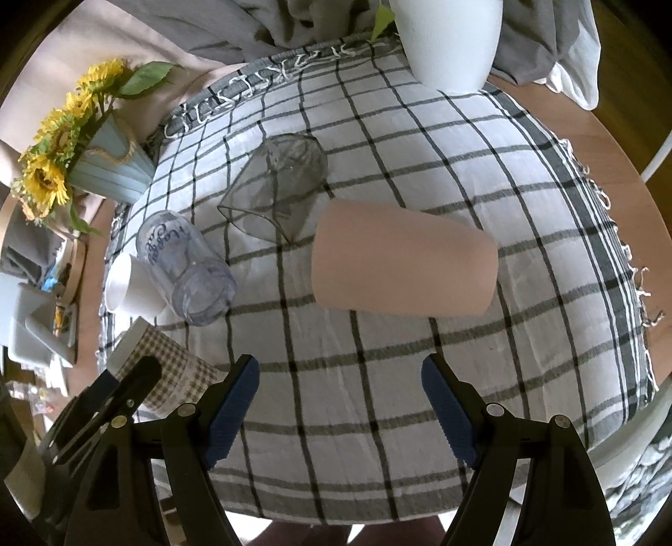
Compared with point (517, 207), is the pink cup at (403, 261) farther from the camera?
(A) Yes (B) No
Answer: (B) No
What's the length of the vector from point (424, 98) to the pink cup at (403, 261)?
(A) 13.7 centimetres (B) 25.9 centimetres
Answer: (B) 25.9 centimetres
what depth is point (150, 264) at
(A) 18.7 centimetres (B) 11.4 centimetres
Answer: (A) 18.7 centimetres
How far does point (397, 494) lie from the point of view of this shot?
(A) 14.8 centimetres (B) 32.2 centimetres
Answer: (A) 14.8 centimetres
how far away is point (255, 453) from the camera in this shot
(A) 60.0 centimetres (B) 33.1 centimetres (C) 18.3 centimetres
Answer: (C) 18.3 centimetres
How distant is point (335, 254) from point (150, 264)?
(A) 8.6 centimetres (B) 17.4 centimetres
Answer: (B) 17.4 centimetres
Depth of point (439, 469) from the viewer?
(A) 10.2 centimetres (B) 14.7 centimetres
Answer: (B) 14.7 centimetres
